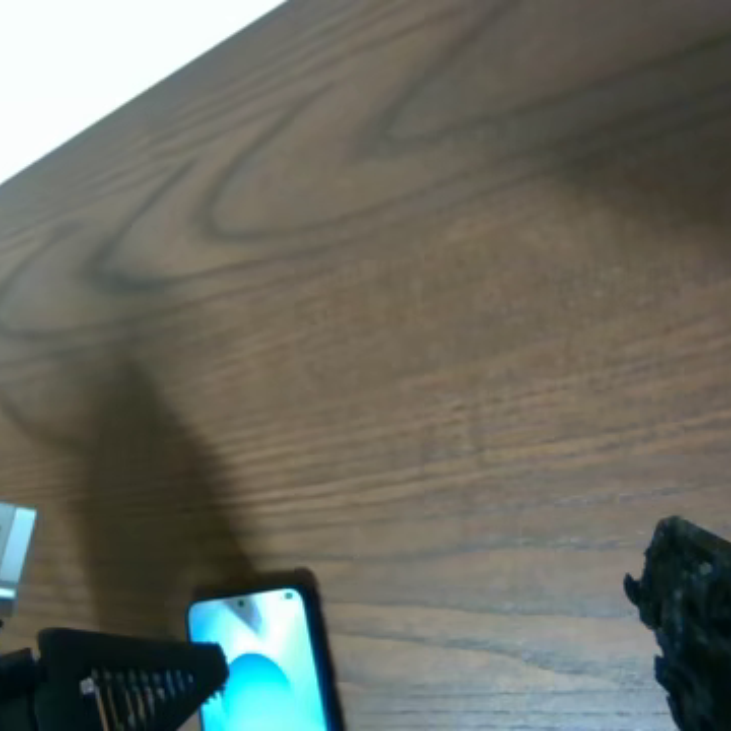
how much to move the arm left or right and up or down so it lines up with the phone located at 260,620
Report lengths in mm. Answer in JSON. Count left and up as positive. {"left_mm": 14, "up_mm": -165}
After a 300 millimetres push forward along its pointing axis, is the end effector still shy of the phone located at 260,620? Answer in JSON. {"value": false}
